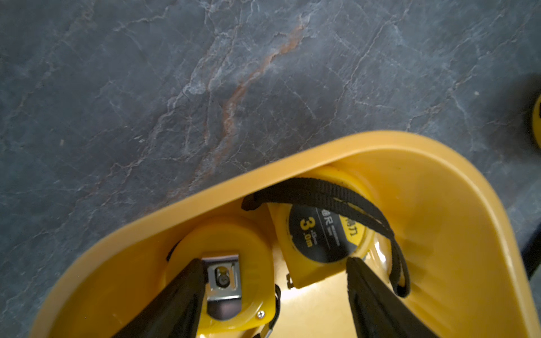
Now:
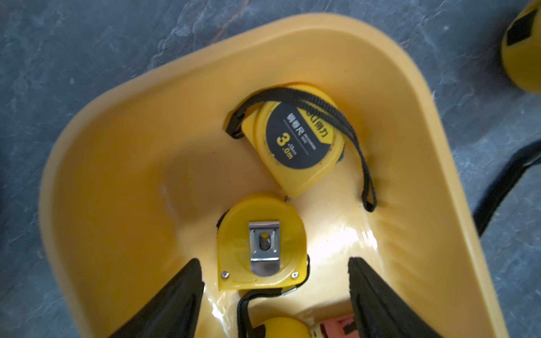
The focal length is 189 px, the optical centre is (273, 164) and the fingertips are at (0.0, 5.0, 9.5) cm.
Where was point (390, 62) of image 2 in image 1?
[459, 178]
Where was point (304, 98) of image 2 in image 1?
[341, 197]
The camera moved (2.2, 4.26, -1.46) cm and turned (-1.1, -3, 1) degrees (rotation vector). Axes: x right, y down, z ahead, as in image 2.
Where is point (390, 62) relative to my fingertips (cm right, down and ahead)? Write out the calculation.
In image 1: (459, 178)
Lens distortion: small
Without the rotation = (459, 178) rotated by (1.1, 3, -1) degrees = (480, 172)
Shift in y = 172 - 62 = 110 px
Pixels from centre = 172 - 164 = 8 px
Depth = (focal length * move down - pixels from centre * move ahead) / shift = (189 * 4.26 - 8 * (-1.46)) / 110 = (805.14 - (-11.68)) / 110 = 816.82 / 110 = 7.4 cm
Right of the camera ~ 4.6 cm
Down from the camera ~ -3.8 cm
Offset = (right, down, depth) - fingertips = (4.6, -3.8, 7.4) - (0.0, 5.0, 9.5) = (4.6, -8.8, -2.1) cm
Is that point where the fingertips would close? no
